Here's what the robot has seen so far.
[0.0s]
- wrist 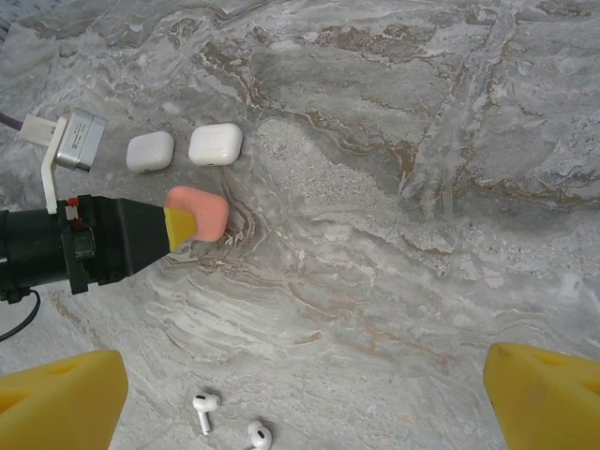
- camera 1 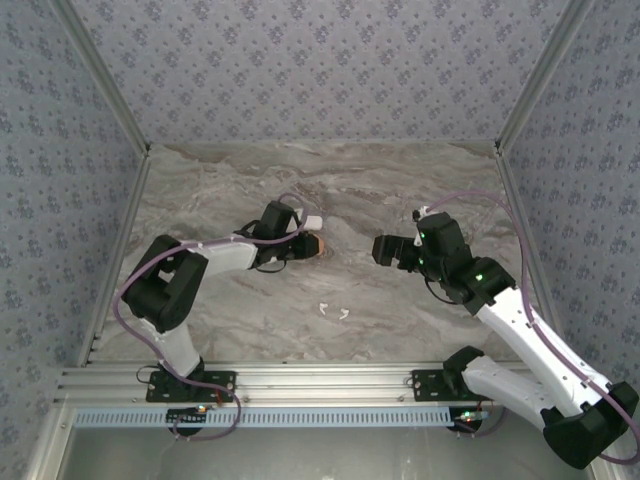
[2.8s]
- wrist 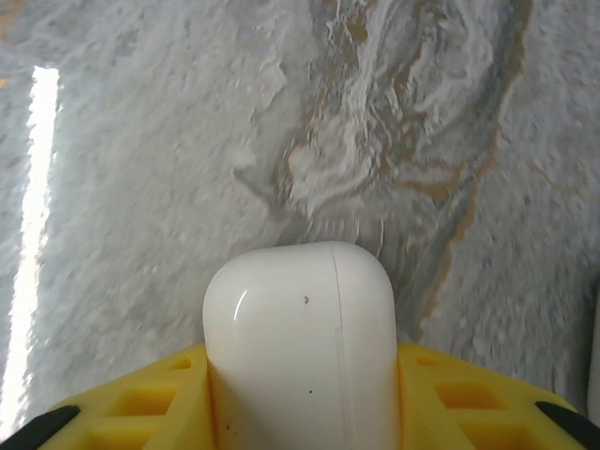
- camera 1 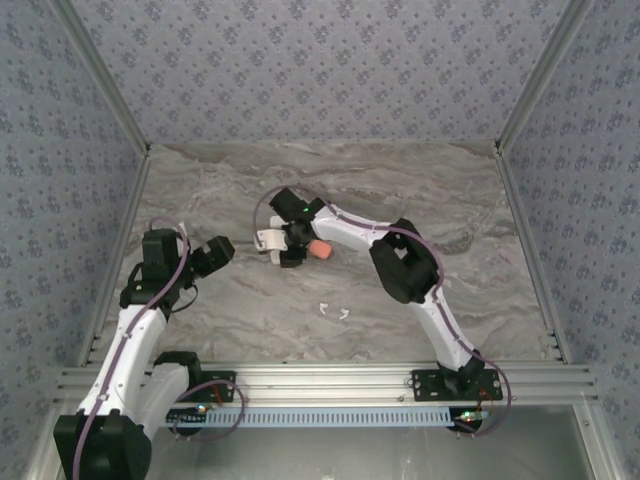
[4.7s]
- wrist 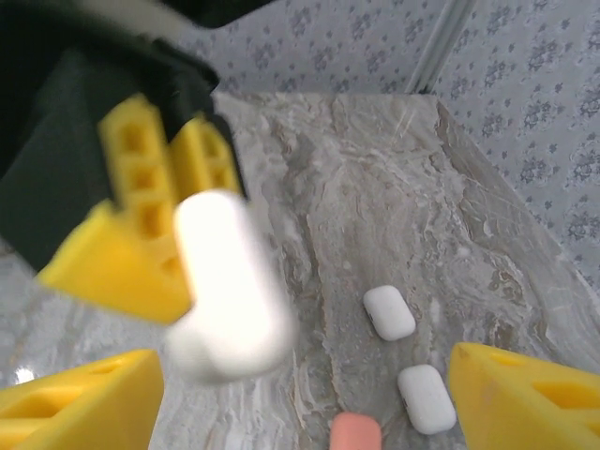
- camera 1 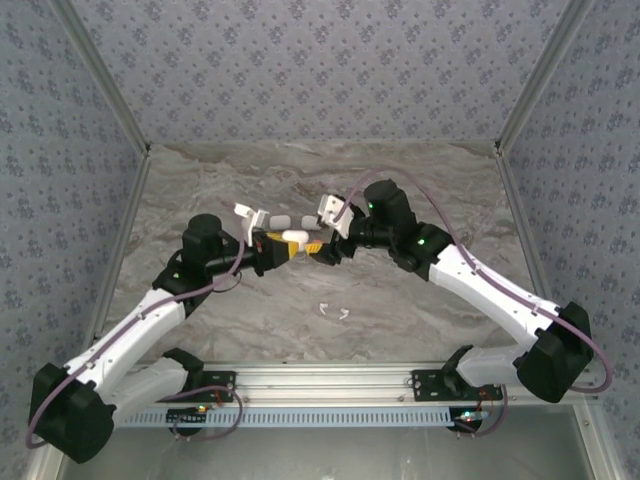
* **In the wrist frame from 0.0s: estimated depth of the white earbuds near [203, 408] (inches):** 12.1
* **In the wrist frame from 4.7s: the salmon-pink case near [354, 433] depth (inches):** 12.1
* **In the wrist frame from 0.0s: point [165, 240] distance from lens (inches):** 11.4
